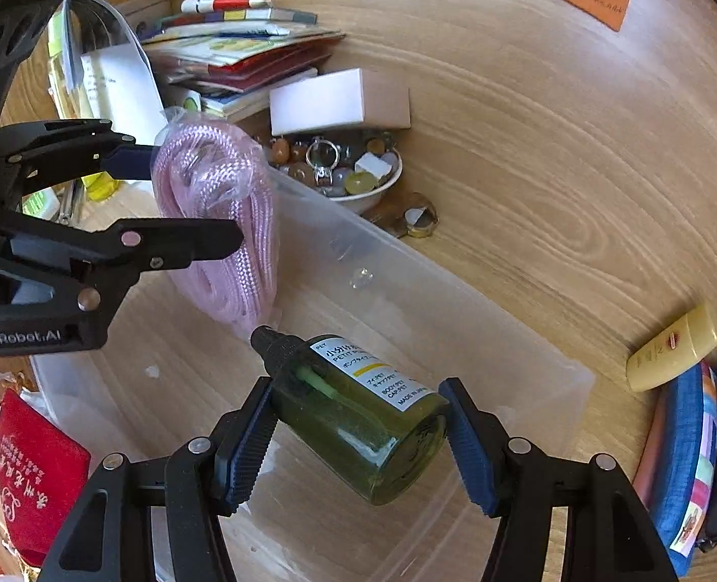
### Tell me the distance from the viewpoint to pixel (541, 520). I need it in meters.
About 0.044 meters

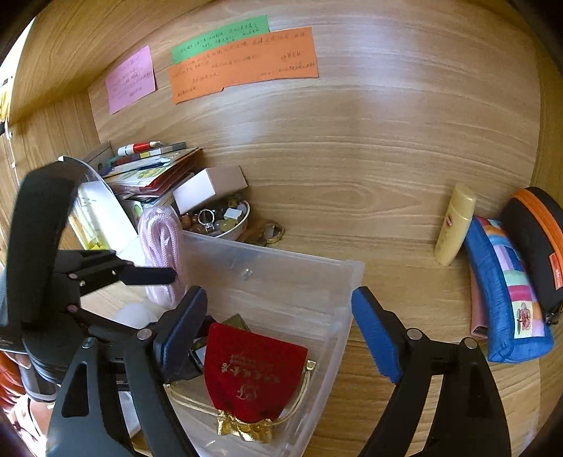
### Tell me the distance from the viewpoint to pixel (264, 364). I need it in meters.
About 0.138 meters

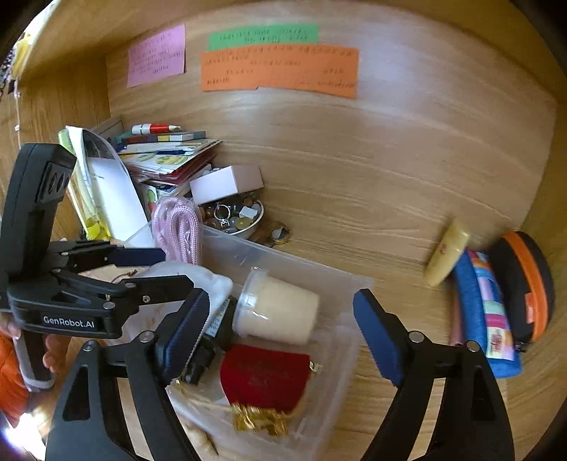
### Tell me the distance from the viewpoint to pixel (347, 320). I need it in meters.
About 0.210 meters

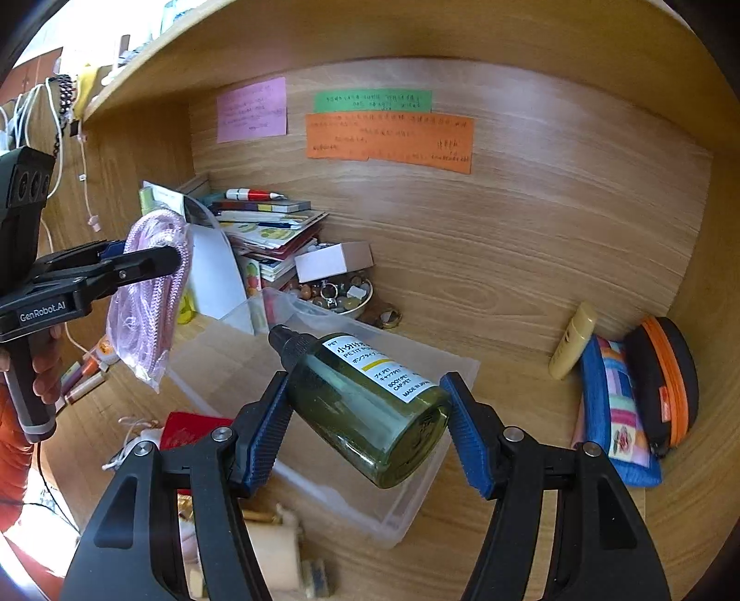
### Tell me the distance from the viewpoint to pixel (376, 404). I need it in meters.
About 0.083 meters

